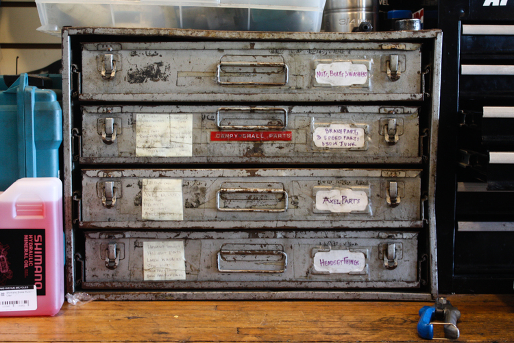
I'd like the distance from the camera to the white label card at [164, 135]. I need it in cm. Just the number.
68.6

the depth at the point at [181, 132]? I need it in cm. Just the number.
68.6

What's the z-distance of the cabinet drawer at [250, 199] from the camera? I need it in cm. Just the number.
69.1

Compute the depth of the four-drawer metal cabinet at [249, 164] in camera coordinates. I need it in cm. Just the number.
71.0

